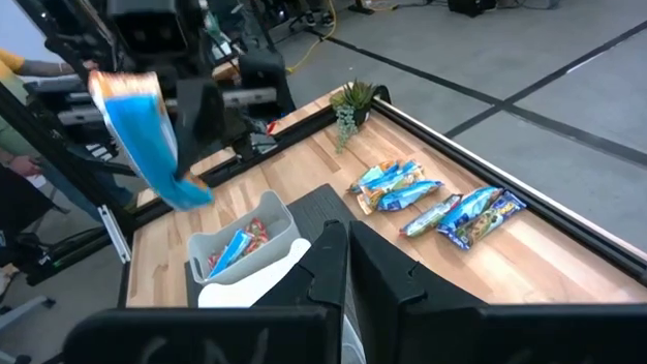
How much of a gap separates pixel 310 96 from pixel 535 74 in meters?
1.799

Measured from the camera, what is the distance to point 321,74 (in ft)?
11.380

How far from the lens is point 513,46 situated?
2.607m

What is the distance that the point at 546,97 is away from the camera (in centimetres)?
202.2

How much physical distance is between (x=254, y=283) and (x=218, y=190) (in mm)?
395

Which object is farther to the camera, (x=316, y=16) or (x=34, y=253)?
(x=316, y=16)

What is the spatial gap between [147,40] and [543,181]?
5.828ft

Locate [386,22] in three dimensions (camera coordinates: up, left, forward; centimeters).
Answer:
(189.8, -74.3, 399.4)

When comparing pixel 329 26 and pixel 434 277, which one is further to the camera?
pixel 329 26

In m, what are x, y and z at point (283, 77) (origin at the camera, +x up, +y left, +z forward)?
(0.086, 0.033, 0.275)

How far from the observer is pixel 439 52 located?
115.83 inches

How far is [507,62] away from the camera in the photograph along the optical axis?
8.066ft

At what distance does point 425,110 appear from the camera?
7.755 ft

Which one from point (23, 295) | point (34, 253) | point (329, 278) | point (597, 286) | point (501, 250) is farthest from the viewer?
point (23, 295)

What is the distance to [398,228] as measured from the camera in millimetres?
600

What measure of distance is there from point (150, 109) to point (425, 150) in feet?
2.085

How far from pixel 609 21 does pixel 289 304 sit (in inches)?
131.26

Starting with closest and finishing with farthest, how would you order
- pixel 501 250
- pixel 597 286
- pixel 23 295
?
pixel 597 286, pixel 501 250, pixel 23 295

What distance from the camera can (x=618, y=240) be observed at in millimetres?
452

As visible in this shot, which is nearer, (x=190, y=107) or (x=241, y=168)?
(x=190, y=107)

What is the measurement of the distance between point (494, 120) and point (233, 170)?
1.722m

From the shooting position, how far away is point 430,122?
7.311 ft

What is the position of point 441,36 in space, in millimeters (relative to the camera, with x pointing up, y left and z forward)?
(1371, -1117, 3173)
